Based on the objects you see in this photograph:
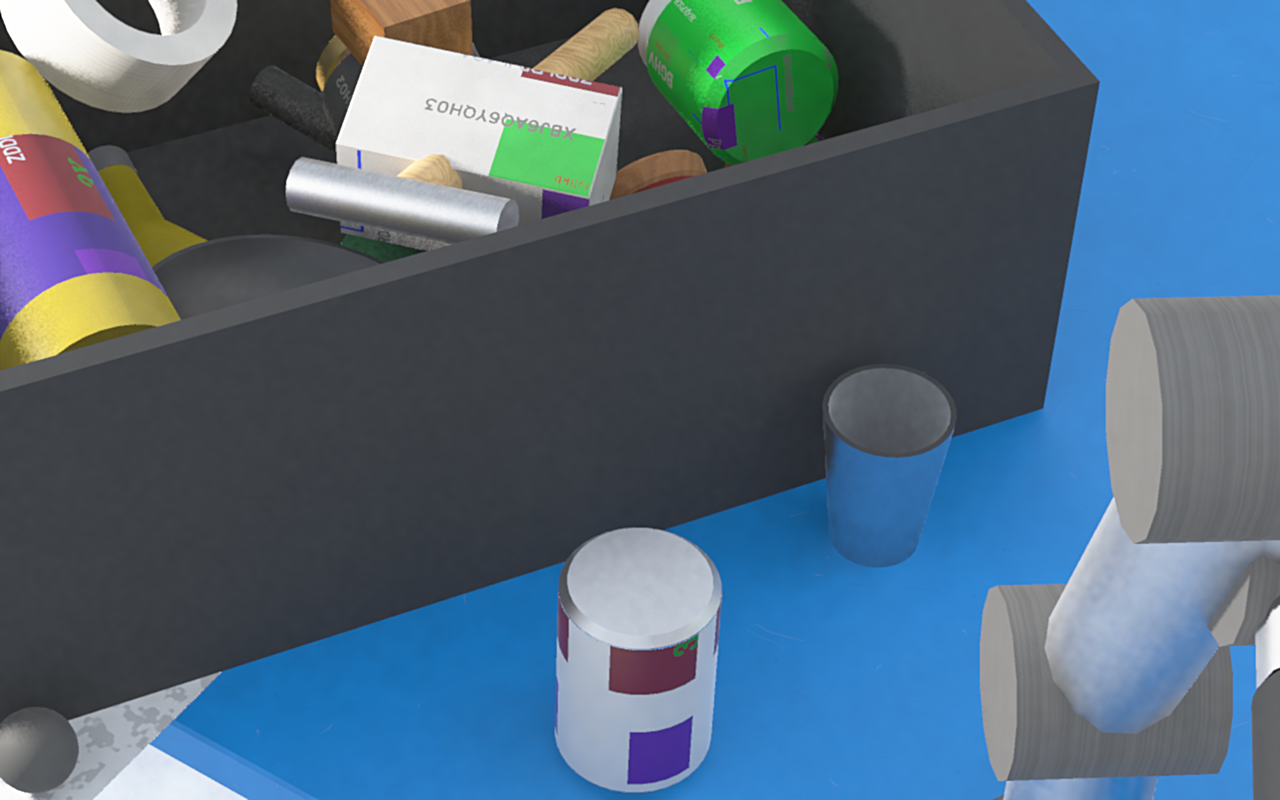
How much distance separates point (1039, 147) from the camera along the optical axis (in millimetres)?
1500

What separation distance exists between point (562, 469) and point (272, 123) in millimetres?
386

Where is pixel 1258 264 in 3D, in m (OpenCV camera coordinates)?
(0.347, -0.076, 1.731)

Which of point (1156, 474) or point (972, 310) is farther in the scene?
point (972, 310)

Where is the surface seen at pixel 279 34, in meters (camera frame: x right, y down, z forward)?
(-0.205, -0.208, 1.755)

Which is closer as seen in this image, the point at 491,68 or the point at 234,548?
the point at 234,548

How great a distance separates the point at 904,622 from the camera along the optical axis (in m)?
1.529

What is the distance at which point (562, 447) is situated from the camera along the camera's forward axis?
1492 mm

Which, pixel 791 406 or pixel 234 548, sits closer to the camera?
pixel 234 548

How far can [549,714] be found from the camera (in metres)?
1.478

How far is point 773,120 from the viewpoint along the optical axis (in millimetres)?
1651

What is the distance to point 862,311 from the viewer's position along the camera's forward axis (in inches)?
59.97

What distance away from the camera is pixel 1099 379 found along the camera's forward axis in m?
1.659

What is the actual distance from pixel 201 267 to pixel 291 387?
0.623 ft

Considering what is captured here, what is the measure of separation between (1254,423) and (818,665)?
54.3 cm

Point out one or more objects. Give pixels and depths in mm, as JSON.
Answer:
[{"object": "ball", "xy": [37, 750], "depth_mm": 1407}, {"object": "can", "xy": [636, 659], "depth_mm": 1375}]

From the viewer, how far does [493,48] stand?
183.3 centimetres

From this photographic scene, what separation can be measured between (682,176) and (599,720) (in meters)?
0.325
